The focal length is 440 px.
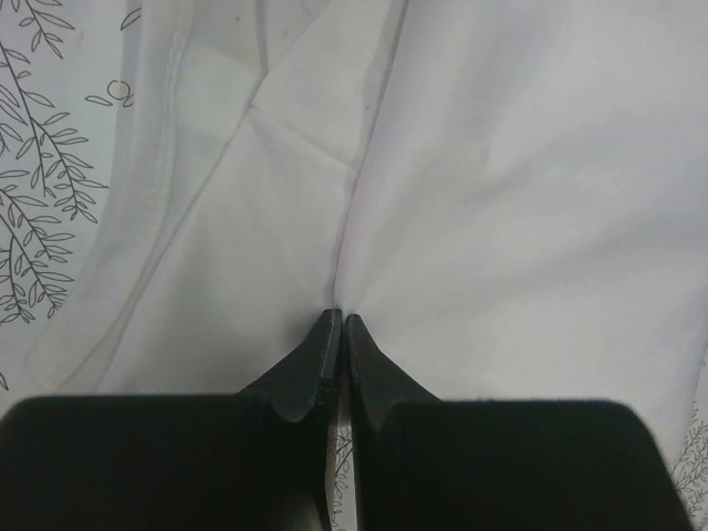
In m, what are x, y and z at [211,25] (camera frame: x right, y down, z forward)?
(-0.040, -0.073, 0.129)

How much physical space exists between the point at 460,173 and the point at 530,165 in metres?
0.029

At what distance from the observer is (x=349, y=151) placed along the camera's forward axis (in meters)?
0.145

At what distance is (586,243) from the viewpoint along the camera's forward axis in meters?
0.173

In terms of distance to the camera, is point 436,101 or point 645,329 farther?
point 645,329

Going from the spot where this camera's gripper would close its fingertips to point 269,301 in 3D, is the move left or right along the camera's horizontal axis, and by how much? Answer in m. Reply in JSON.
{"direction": "left", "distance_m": 0.024}

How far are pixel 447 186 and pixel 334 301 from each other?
5.7 cm

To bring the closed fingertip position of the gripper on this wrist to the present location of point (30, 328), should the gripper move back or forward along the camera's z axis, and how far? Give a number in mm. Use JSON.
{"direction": "back", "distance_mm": 23}

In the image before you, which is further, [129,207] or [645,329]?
[645,329]

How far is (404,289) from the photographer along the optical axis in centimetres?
15.6

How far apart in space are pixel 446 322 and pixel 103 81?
13.8cm

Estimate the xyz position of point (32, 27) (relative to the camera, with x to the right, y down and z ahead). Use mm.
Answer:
(-88, -68, 121)

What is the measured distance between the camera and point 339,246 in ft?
0.489

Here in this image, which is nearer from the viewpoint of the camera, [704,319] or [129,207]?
[129,207]

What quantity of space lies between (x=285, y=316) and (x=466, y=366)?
0.074 m

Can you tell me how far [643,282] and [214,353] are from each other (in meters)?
0.177

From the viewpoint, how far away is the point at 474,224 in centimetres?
15.9

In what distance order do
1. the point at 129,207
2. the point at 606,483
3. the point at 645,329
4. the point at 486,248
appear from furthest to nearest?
the point at 645,329 > the point at 486,248 > the point at 129,207 > the point at 606,483

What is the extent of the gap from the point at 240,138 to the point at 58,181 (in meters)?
0.054

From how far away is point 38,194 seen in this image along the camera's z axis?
124 millimetres

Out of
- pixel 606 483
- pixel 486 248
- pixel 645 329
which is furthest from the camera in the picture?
pixel 645 329

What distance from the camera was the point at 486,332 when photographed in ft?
0.555

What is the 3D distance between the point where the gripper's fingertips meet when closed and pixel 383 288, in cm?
1.9

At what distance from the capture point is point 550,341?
0.178 meters

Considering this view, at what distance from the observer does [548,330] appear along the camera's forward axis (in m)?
0.177

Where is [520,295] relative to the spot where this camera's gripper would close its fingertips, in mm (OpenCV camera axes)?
(70, -8, 21)

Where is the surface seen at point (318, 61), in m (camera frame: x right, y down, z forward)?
(-0.009, -0.066, 0.138)
